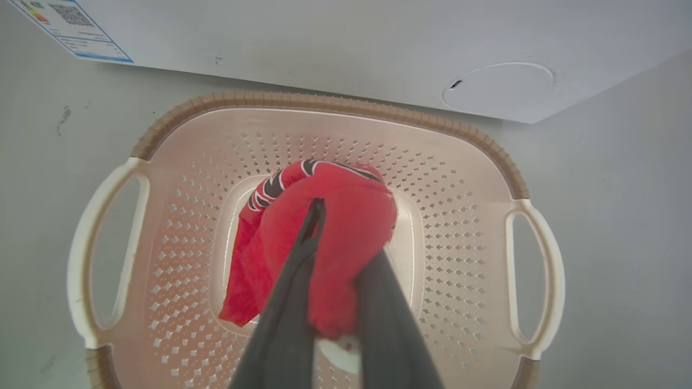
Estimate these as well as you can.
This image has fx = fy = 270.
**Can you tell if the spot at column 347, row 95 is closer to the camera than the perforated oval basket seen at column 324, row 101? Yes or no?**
No

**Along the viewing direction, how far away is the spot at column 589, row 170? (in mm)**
Estimated at 410 mm.

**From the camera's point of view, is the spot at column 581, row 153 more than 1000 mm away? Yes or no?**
No

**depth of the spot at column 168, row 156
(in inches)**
It's roughly 7.6 in from the lens.

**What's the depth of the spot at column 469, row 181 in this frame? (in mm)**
Close to 259 mm.

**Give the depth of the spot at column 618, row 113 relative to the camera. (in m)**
0.441 m.

